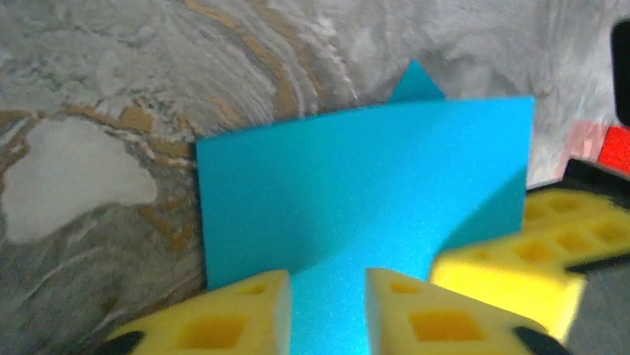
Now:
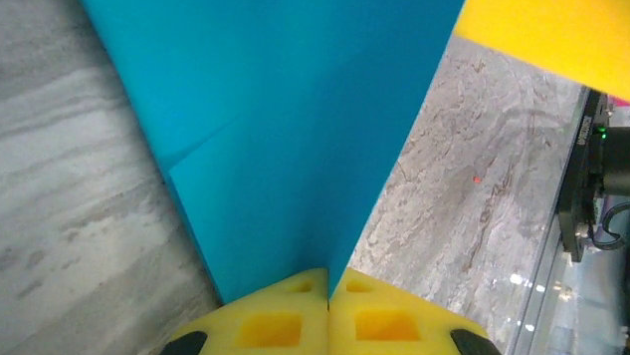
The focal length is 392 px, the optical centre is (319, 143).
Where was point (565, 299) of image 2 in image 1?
out of view
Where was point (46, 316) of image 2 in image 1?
out of view
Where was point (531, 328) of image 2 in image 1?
out of view
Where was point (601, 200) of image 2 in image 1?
out of view
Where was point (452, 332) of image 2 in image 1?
on the gripper
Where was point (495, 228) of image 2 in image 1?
out of view
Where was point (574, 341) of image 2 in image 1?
out of view
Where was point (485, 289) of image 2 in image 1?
out of view
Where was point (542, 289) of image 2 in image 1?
out of view
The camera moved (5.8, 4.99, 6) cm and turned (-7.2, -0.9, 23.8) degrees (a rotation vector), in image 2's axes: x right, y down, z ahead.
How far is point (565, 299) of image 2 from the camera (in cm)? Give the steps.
Match in image 1: out of view, so can't triangulate
Depth ≈ 31.9 cm
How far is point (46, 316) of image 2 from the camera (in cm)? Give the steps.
Match in image 1: out of view, so can't triangulate
Depth ≈ 5.7 cm
